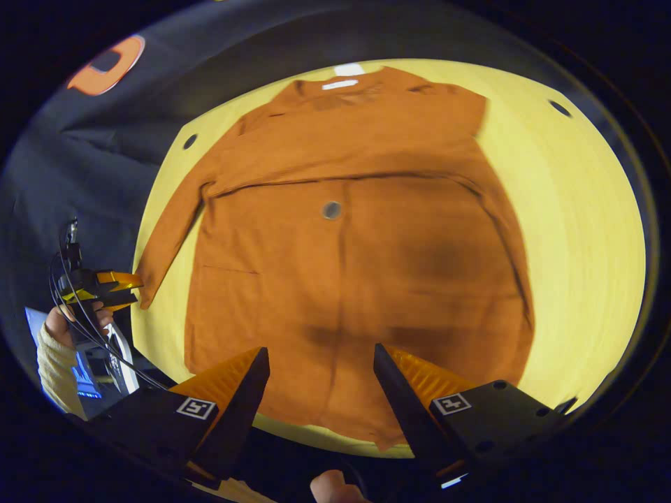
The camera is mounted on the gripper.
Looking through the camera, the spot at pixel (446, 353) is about 0.18 meters away.
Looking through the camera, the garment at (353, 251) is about 0.23 meters away.
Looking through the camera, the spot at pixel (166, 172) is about 0.44 meters away.
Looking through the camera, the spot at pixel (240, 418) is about 0.07 meters away.
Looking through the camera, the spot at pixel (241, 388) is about 0.08 meters away.
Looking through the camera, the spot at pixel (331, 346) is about 0.21 meters away.
